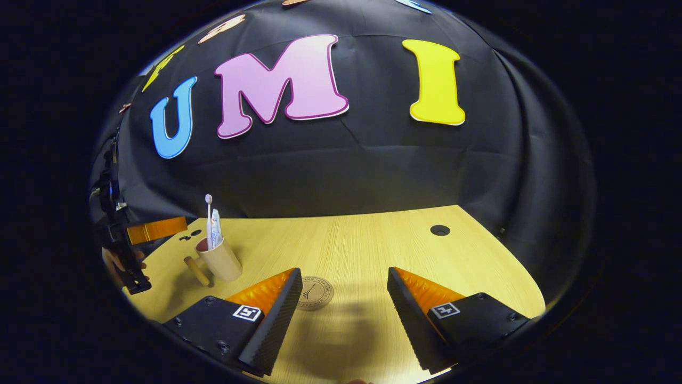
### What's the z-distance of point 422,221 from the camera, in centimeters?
approx. 43.7 centimeters

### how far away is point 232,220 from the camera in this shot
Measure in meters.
approx. 0.564 meters

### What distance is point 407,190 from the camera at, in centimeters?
approx. 47.3 centimeters

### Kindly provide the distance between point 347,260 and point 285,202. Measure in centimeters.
approx. 29.3 centimeters

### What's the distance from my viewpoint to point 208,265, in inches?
approx. 9.3 inches

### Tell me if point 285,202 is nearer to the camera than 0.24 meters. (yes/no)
no

